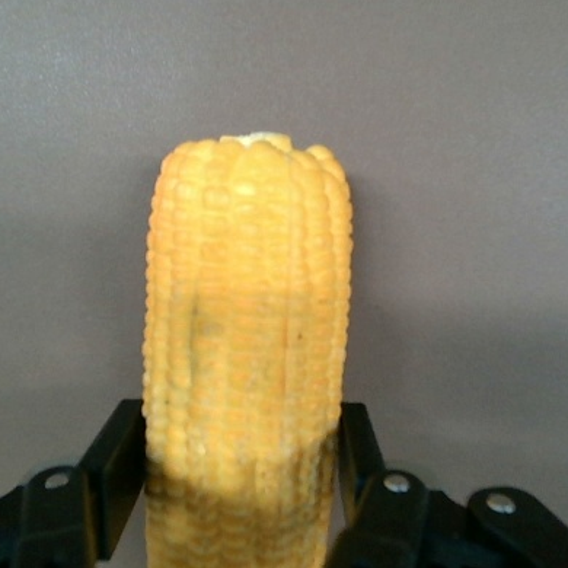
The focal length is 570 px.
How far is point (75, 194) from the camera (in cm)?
16.9
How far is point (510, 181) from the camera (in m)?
0.165
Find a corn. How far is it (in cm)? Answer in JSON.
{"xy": [248, 239], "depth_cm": 12.4}
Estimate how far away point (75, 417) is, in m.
0.172
